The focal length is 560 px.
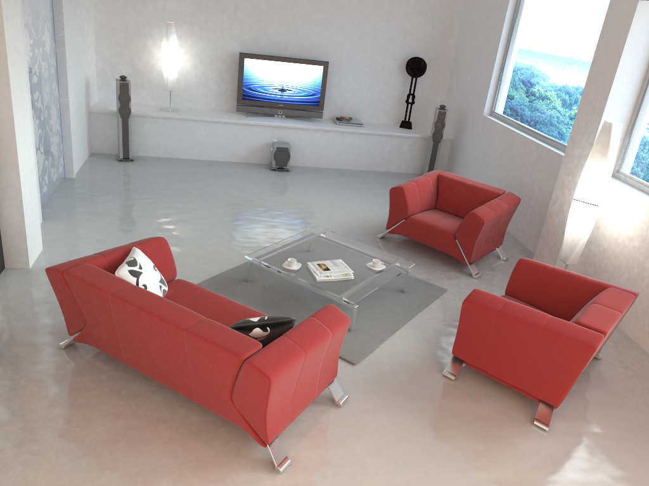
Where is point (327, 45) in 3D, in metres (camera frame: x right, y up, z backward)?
(0.04, 3.06, -8.72)

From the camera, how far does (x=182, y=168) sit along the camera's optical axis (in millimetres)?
8059

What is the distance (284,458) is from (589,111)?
4366 millimetres

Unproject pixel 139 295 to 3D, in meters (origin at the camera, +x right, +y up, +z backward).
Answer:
(-1.11, -0.31, -3.36)

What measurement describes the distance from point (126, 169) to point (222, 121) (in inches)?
61.5

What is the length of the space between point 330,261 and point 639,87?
328 centimetres

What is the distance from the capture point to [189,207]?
6698 millimetres

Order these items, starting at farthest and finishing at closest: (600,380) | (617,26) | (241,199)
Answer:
(241,199) → (617,26) → (600,380)

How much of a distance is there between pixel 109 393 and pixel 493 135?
604 cm

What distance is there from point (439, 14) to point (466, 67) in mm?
986

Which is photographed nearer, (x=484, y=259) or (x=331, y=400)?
(x=331, y=400)

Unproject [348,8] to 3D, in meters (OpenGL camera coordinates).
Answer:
(0.37, 3.57, -8.54)

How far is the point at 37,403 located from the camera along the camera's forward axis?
347cm

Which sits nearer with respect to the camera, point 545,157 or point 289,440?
point 289,440

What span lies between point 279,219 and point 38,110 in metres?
2.84

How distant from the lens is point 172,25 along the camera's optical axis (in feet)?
26.0

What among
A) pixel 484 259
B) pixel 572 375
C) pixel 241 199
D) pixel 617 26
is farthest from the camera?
pixel 241 199

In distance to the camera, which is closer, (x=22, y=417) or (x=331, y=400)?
(x=22, y=417)

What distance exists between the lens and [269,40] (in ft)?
28.0

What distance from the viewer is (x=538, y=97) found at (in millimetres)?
6902

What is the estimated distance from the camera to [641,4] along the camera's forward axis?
16.0 feet

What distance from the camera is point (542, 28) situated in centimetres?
688

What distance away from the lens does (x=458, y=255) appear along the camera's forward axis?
5873mm
